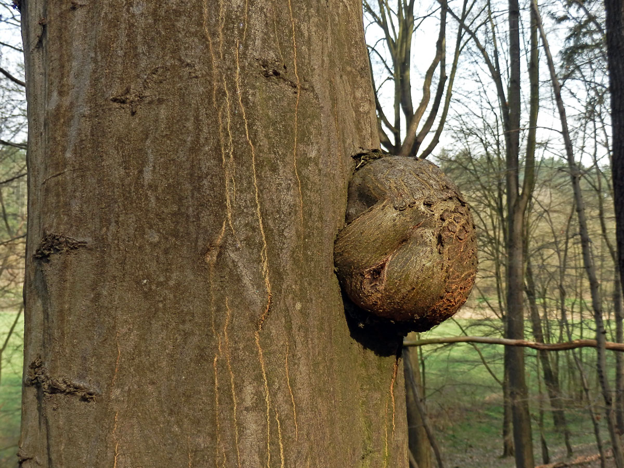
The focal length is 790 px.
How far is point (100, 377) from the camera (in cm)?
85.3
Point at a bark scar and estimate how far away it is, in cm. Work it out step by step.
Pixel: (56, 383)
Edges: (28, 371), (94, 398)
Apparent span = √((94 - 28)² + (398 - 371)²) = 71 px
Actual span ≈ 7.9 cm
Depth = focal length · actual span / apparent span = 790 · 7.9 / 71 = 87.9 cm
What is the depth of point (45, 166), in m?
0.91
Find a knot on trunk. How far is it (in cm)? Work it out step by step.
Pixel: (406, 243)
Edges: (392, 156), (420, 330)
Apparent span = √((420 - 392)² + (330 - 156)²) = 176 px
Actual span ≈ 21.4 cm
Depth = focal length · actual span / apparent span = 790 · 21.4 / 176 = 96.1 cm
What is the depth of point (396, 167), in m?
1.00
